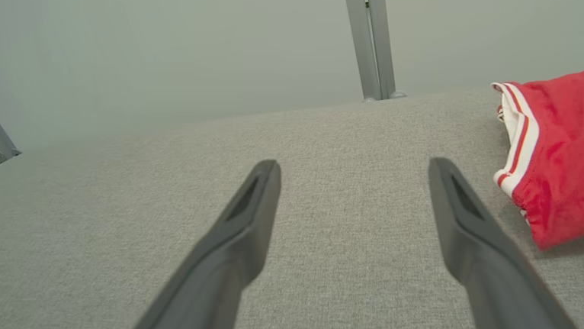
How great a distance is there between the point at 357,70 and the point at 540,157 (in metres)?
0.465

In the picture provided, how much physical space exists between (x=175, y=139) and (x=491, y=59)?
52.7 centimetres

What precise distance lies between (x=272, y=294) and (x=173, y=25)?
57.7 centimetres

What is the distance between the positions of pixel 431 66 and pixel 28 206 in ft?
1.976

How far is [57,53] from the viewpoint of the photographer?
0.755 m

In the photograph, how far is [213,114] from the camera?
765mm

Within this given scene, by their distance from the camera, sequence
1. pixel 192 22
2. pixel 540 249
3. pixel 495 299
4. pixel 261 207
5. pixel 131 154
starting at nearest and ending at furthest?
pixel 495 299
pixel 261 207
pixel 540 249
pixel 131 154
pixel 192 22

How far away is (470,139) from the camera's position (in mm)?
321

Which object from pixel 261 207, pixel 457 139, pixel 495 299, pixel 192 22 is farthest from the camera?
pixel 192 22

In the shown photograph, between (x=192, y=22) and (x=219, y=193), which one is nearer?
(x=219, y=193)

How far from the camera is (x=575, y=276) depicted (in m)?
0.194

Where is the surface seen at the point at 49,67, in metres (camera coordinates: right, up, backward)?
(-0.475, 0.192, -0.778)

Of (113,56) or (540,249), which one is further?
(113,56)

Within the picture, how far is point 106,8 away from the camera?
68.0cm

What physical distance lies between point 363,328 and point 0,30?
872 mm

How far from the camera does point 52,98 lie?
821 mm

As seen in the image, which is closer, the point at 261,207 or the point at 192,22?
the point at 261,207

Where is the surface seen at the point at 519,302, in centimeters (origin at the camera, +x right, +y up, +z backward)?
(4.0, -2.5, -6.3)

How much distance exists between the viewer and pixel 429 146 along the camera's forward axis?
1.066 feet

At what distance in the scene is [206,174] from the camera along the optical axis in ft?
1.240

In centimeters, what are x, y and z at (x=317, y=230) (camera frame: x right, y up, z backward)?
(1.9, -4.7, -27.5)

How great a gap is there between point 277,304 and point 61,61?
74.4cm

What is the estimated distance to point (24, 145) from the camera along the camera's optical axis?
91.8 cm
